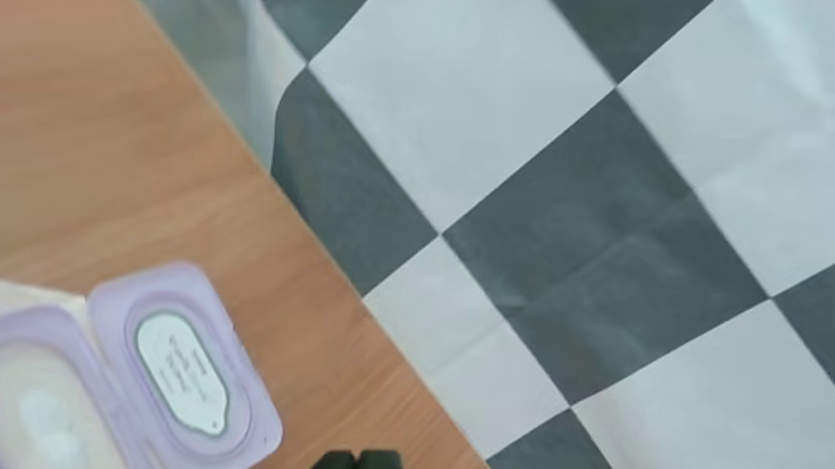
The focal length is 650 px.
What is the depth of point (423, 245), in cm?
47.1
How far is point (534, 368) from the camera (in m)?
0.462
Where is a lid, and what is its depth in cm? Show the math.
Location: (170, 343)
Endpoints: (134, 399), (241, 346)
Apparent size = √((241 - 134)² + (399 - 346)²) = 119 px
Actual size ≈ 6.2 cm
Distance = focal length × actual size / apparent size = 650 × 6.2 / 119 = 33.9 cm
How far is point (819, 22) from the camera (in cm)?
31.9
